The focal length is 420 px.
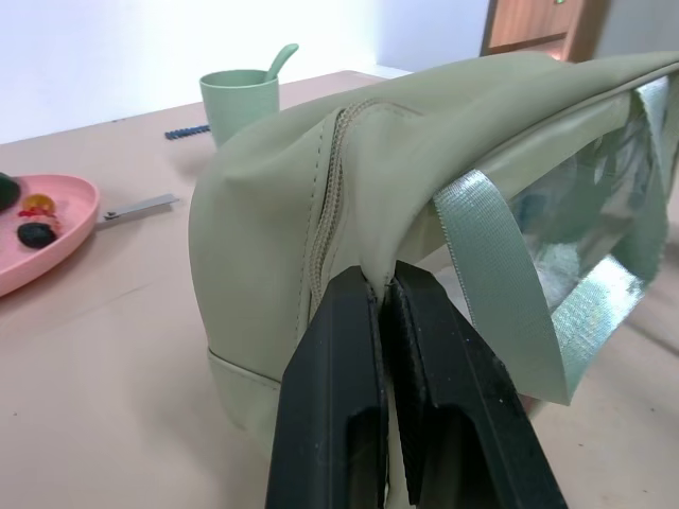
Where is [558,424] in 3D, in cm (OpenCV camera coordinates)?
(11.6, 9.0, 21.9)

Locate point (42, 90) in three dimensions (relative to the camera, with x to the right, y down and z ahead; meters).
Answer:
(-0.382, -0.213, 0.533)

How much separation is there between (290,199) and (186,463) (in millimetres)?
146

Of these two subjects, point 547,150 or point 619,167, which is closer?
point 547,150

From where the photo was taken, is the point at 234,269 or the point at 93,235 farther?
the point at 93,235

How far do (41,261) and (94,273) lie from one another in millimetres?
36

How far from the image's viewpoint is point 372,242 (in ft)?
0.302

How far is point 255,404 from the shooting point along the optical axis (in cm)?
15.8

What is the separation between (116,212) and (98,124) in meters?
0.306

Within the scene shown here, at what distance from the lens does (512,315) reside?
111mm

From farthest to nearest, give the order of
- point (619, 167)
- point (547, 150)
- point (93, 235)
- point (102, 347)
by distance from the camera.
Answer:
1. point (93, 235)
2. point (102, 347)
3. point (619, 167)
4. point (547, 150)

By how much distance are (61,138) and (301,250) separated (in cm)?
57.6

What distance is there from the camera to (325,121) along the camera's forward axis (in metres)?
0.115

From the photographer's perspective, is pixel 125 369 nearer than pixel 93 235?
Yes

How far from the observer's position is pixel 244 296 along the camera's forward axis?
138 mm

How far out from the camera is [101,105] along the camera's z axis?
58.8 centimetres

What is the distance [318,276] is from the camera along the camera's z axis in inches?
4.74

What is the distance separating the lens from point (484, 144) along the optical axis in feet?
0.335

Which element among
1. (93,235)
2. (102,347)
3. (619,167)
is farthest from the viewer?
(93,235)

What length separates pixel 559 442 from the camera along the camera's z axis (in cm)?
21.1

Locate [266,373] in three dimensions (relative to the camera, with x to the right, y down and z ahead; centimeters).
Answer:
(-2.5, 4.1, 14.5)

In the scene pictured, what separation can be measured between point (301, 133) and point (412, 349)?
3.21 inches

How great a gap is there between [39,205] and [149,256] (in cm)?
11.1
